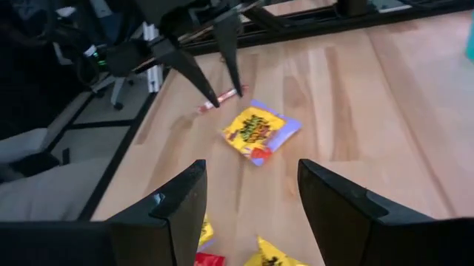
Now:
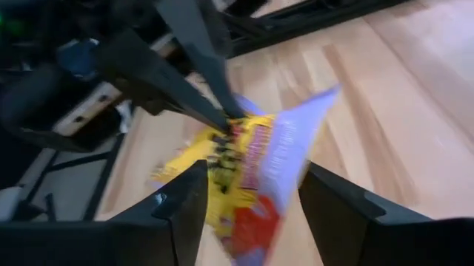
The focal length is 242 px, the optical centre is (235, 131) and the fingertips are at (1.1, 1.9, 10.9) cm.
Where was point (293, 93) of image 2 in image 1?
[294, 80]
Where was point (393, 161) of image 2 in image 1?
[352, 133]
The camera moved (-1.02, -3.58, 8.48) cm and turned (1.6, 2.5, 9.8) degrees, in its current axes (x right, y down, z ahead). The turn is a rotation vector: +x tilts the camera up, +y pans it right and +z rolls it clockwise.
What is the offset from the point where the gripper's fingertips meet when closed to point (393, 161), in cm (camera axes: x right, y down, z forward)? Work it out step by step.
In image 1: (352, 133)
Lens distortion: small
Corrected for the turn = (352, 133) rotated by (-1.6, -2.5, -9.8) degrees = (338, 121)
Disparity in x = 338 - 393 = -55 px
Pixels from centre = 338 - 235 = 103 px
Depth = (focal length * move right - pixels from centre * move ahead) / disparity = (242 * (-1.02) - 103 * 8.48) / (-55) = (-246.84 - 873.44) / (-55) = -1120.28 / (-55) = 20.4 cm
Right of the camera ~ 13.5 cm
Down from the camera ~ 2.5 cm
From the fingertips = (right, down, depth) - fingertips = (13.5, 2.5, 20.4) - (1.1, 1.9, 10.9) = (12.4, 0.6, 9.5) cm
Would closing now pinch that exact spot? no
